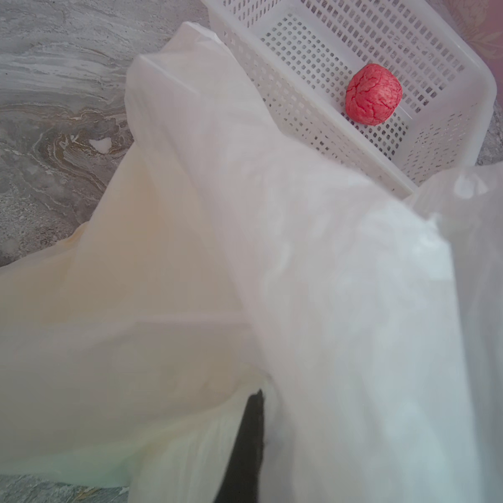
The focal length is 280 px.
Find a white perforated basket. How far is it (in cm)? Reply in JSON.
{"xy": [484, 73], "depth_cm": 38.7}
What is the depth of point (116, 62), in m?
0.333
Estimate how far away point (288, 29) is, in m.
0.425
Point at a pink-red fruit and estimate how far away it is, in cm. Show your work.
Location: (374, 93)
Endpoints: (349, 82), (395, 110)
Apparent span = √((395 − 349)² + (110 − 82)²) = 54 px
Actual span ≈ 7.3 cm
Distance = focal length × actual span / apparent span = 280 × 7.3 / 54 = 37.9 cm
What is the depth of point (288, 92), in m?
0.281
